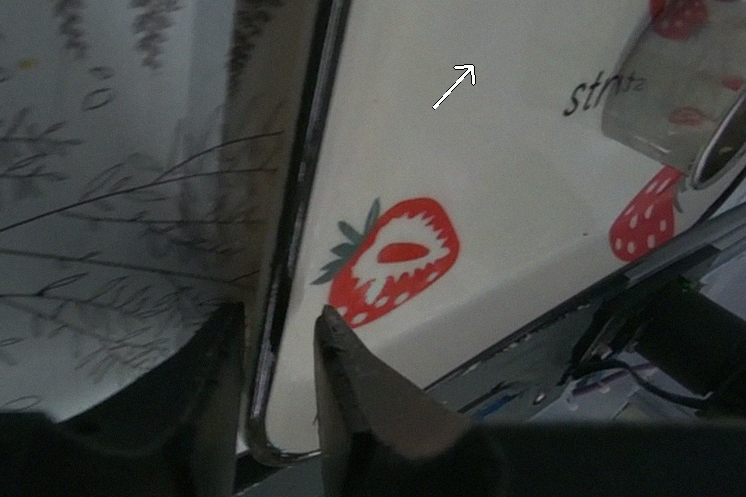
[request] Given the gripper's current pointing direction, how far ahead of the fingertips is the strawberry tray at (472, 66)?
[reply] 4.6 cm
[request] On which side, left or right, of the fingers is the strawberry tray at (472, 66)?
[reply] right
